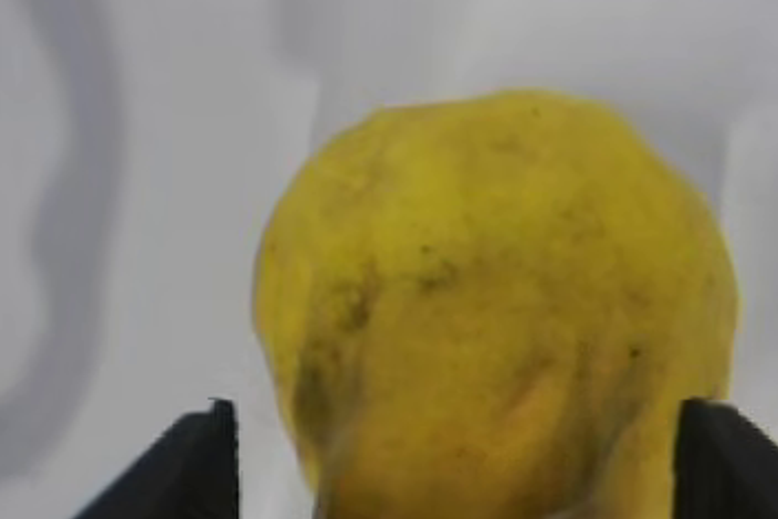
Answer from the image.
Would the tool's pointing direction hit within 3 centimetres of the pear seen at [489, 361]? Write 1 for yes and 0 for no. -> 1
